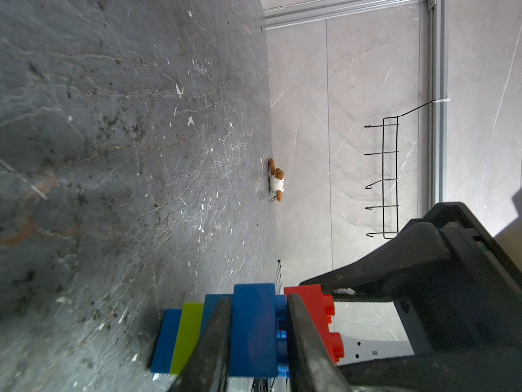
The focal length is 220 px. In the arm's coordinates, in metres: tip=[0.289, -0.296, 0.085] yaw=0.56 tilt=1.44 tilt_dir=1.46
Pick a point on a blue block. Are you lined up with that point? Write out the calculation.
Blue block: at (161, 365)
Spot straight below the gripper: (259, 311)
Error right in the image: about 0.036 m (measured in the arm's xy plane; from this camera angle, the point appears left of the landing spot)
Error up in the image: about -0.030 m
Image right, in the arm's axes = (cos(yaw), sin(yaw)) = (cos(0.56), sin(0.56)) = (0.847, 0.531)
Image up, in the arm's axes = (-sin(yaw), cos(yaw)) = (-0.531, 0.847)
Move = error right * image right + error up * image up = 0.036 * (0.847, 0.531) + (-0.030) * (-0.531, 0.847) = (0.046, -0.006) m
Goal = tip + move = (0.289, -0.296) + (0.046, -0.006) = (0.335, -0.302) m
Distance to move = sqrt(0.046^2 + (-0.006)^2) = 0.046 m
Lined up (within 0.02 m)? 0.046 >= 0.02, so no
